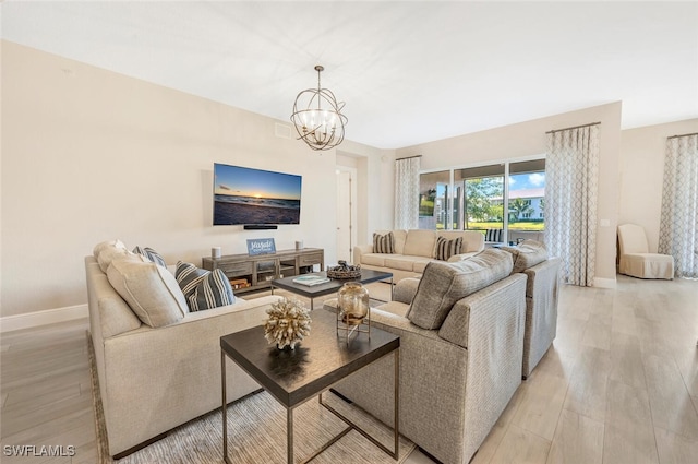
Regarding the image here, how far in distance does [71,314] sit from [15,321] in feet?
1.27

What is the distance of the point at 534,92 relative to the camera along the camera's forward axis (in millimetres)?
3871

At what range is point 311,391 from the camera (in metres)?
0.95

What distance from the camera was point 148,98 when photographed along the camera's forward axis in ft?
11.4

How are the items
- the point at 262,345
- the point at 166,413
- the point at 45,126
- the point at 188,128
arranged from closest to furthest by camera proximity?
the point at 262,345 → the point at 166,413 → the point at 45,126 → the point at 188,128

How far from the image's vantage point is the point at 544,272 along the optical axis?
2.10 meters

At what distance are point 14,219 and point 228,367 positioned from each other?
2894mm

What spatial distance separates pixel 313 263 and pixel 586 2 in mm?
4166

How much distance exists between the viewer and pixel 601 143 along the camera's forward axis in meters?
4.36

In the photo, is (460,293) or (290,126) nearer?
(460,293)

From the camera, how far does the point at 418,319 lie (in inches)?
53.2

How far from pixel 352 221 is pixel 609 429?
5.62 metres

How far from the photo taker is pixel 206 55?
2928 mm

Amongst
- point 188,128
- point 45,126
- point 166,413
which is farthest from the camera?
point 188,128

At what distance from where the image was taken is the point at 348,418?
1573 mm

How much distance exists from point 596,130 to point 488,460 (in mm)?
5036

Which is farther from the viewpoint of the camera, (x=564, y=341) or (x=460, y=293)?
(x=564, y=341)

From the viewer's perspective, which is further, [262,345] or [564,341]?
[564,341]

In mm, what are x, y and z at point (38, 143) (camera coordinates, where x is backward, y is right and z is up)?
(-2842, -3060, 871)

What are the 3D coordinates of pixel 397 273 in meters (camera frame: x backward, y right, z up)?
(-4.38, 0.74, -0.63)

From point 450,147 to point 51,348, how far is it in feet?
21.5

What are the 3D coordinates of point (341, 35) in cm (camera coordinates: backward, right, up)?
(-261, -6, 177)

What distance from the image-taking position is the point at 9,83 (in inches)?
106
